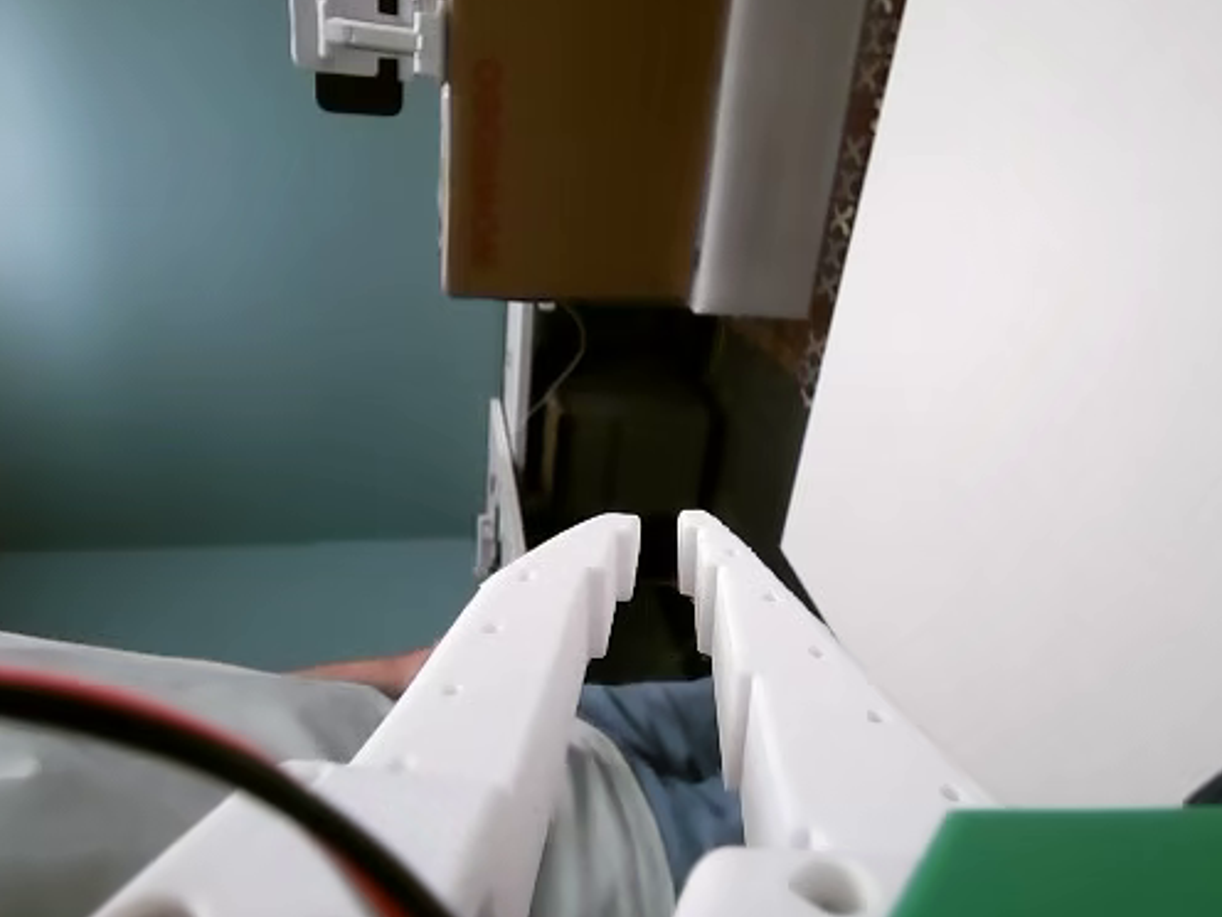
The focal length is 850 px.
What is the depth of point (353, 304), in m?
3.073
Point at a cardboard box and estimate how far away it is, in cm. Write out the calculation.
Location: (585, 52)
Opposite edges: (448, 53), (721, 60)
Apparent span = √((721 - 448)² + (60 - 53)²) = 273 px
Real span ≈ 25.7 cm
Distance = focal length · real span / apparent span = 850 · 25.7 / 273 = 80.0 cm
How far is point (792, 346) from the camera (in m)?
0.995
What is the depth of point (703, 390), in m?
2.591
